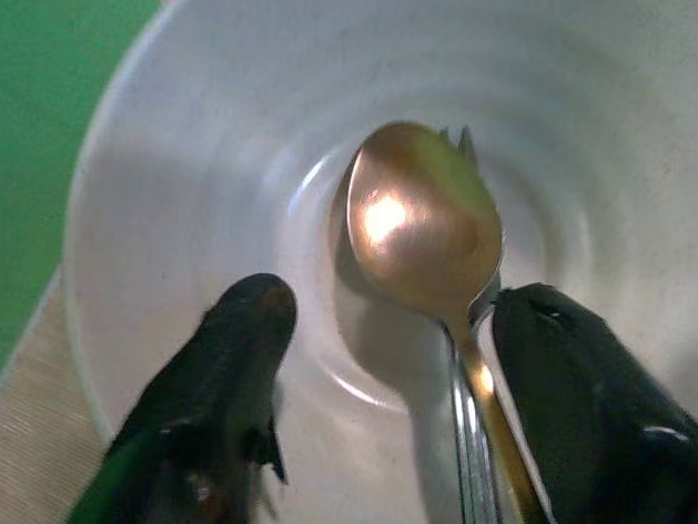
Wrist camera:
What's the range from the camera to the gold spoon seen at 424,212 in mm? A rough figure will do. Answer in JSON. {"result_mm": 124}
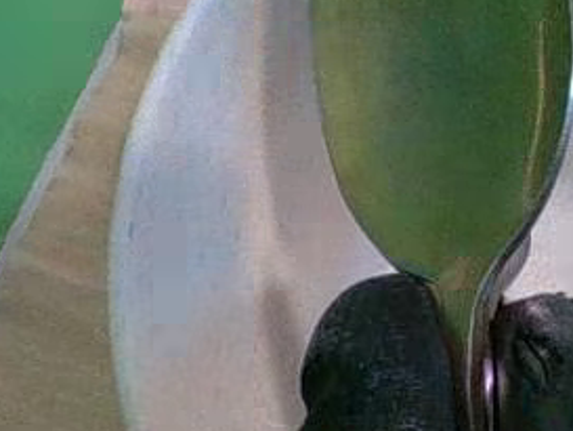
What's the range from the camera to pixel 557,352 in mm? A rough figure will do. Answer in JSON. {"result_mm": 74}
